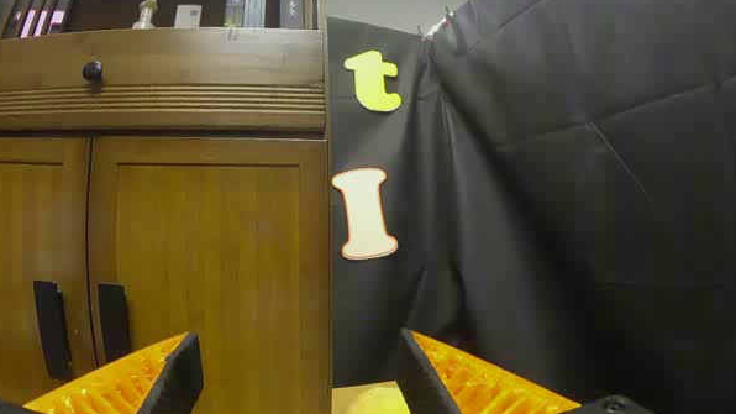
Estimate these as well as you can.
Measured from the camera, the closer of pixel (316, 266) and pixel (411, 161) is pixel (316, 266).
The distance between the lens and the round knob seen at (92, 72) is 34 cm.
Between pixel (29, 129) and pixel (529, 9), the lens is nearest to pixel (29, 129).
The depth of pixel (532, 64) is 92 cm.
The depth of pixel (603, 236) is 74 cm.
